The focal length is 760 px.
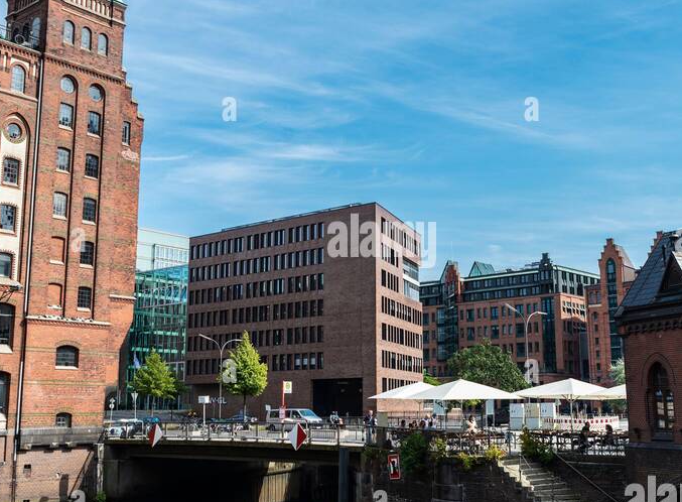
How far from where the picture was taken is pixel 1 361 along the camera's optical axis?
140 ft

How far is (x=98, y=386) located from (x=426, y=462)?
2444 centimetres

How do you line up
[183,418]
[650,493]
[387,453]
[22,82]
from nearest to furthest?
1. [650,493]
2. [387,453]
3. [22,82]
4. [183,418]

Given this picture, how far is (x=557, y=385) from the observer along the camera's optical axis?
33665 millimetres

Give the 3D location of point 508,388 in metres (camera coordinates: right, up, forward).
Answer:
(17.40, -14.31, 77.68)

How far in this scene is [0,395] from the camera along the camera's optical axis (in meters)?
42.5

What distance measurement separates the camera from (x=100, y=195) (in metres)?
48.3

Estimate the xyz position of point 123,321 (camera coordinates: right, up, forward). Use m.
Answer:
(-13.73, -4.50, 49.03)

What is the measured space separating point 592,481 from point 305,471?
139 feet

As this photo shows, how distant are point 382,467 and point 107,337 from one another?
2197 centimetres

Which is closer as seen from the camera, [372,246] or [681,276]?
[681,276]

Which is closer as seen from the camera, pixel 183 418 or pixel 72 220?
pixel 72 220

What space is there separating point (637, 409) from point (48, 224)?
113 ft

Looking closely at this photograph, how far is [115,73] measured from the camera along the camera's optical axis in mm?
50156

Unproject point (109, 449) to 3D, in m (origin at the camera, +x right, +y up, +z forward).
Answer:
(-13.77, -11.87, 45.82)

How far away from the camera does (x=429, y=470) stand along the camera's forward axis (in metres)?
29.5

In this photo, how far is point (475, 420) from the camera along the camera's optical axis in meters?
37.5

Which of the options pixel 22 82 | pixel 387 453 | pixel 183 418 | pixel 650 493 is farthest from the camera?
pixel 183 418

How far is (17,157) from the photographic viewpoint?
45.5 m

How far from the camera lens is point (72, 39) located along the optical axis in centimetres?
4886

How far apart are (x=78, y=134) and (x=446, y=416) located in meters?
28.1

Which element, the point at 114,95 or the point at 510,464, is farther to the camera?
the point at 114,95

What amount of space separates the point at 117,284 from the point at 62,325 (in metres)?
5.02
